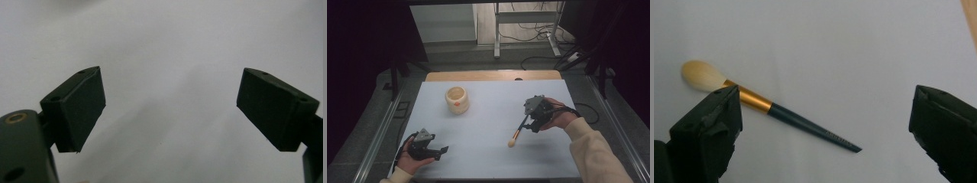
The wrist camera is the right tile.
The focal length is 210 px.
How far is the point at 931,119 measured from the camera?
0.267ft

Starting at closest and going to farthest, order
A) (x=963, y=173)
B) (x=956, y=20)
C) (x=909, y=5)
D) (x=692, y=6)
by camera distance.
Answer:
(x=963, y=173) → (x=692, y=6) → (x=909, y=5) → (x=956, y=20)

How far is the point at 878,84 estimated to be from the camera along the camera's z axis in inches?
9.88

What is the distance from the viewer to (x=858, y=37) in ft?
0.837

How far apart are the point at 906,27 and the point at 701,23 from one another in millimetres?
248

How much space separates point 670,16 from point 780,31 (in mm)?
104

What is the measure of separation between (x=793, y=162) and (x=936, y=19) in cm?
28.2

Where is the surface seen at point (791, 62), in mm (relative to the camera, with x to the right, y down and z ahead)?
(-25, -30, 219)

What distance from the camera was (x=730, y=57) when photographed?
198mm

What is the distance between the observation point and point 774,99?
0.205 metres

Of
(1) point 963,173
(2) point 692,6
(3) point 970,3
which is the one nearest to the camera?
(1) point 963,173

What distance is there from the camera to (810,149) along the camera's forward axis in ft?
0.678

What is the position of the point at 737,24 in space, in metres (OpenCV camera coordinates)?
(-0.079, -0.067, 0.206)

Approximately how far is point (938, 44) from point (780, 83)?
232 millimetres

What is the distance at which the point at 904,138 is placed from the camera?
24.8 centimetres

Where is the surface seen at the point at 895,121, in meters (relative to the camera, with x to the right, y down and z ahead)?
(0.092, 0.035, 0.248)

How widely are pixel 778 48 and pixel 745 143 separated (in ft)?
0.325

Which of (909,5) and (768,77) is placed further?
(909,5)

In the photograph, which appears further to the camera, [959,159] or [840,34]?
[840,34]

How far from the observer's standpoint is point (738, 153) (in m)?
0.183

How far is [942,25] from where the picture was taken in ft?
1.020

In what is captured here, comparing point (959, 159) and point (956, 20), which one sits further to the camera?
point (956, 20)

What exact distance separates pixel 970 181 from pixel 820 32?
19.9cm
